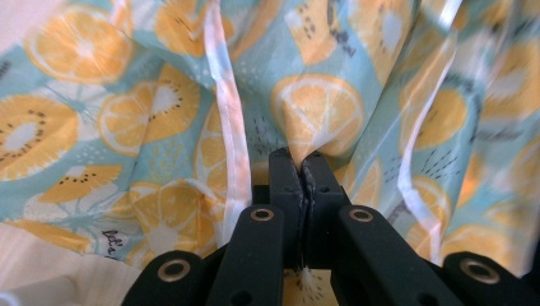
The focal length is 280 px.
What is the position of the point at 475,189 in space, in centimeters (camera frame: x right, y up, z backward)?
(12.0, -2.1, -16.0)

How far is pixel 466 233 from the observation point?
0.153m

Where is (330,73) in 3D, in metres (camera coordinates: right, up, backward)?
(0.024, 0.032, -0.112)

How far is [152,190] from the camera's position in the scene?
5.40 inches

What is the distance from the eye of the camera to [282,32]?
11.1 cm

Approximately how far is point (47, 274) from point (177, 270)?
0.111m

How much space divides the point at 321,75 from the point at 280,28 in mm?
26

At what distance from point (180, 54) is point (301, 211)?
0.279 ft

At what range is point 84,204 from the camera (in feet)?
0.453

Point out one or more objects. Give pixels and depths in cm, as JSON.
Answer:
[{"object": "cloth", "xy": [319, 107], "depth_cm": 11.2}]

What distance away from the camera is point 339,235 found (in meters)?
0.069

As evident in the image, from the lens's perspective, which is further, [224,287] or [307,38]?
[307,38]

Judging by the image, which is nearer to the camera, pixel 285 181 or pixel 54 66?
pixel 285 181

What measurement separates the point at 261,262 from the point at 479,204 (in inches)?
6.43

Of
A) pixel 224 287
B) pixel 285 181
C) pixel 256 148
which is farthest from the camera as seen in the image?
pixel 256 148

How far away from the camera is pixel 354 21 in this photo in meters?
0.127

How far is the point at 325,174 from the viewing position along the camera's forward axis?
9.1 cm

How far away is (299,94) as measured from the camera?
0.109m
